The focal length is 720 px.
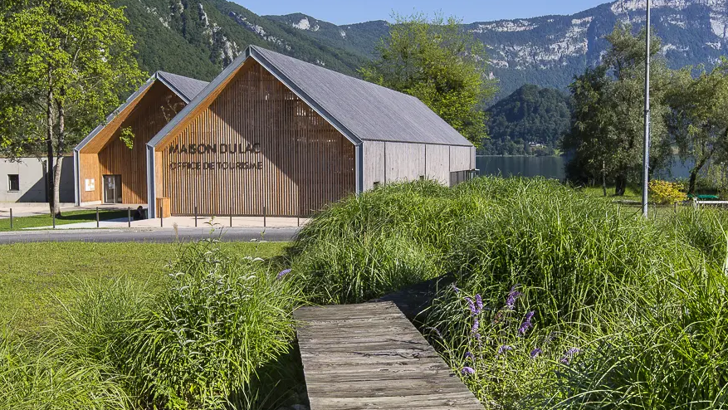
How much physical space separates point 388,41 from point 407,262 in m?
54.8

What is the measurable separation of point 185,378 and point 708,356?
4.53 meters

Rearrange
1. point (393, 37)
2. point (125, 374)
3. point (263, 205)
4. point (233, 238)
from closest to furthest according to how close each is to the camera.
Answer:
1. point (125, 374)
2. point (233, 238)
3. point (263, 205)
4. point (393, 37)

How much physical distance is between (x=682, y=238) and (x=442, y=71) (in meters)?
53.4

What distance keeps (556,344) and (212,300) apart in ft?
10.3

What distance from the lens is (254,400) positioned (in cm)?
654

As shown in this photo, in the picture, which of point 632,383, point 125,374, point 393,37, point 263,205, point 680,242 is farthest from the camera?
point 393,37

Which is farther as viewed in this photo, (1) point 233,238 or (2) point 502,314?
(1) point 233,238

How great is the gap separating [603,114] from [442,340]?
45.7 metres

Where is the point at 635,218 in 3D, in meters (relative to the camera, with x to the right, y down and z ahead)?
(2.94, 0.15, 7.83)

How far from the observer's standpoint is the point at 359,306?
8.13 metres

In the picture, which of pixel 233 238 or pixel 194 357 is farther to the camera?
pixel 233 238

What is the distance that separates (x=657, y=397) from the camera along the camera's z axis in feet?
10.1

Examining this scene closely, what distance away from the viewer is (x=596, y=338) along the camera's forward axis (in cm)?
418

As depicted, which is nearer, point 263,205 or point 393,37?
point 263,205

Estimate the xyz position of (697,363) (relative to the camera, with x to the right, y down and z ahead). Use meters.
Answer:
(1.45, 0.69, 3.12)

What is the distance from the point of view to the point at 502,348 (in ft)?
20.4

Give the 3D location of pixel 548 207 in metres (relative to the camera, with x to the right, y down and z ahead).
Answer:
(1.92, 0.02, 7.54)

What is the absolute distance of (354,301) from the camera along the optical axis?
29.6ft

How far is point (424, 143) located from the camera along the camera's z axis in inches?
1421

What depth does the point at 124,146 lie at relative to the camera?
3869cm

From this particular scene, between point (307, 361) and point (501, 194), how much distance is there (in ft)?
26.8

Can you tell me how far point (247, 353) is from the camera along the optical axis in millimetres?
6501
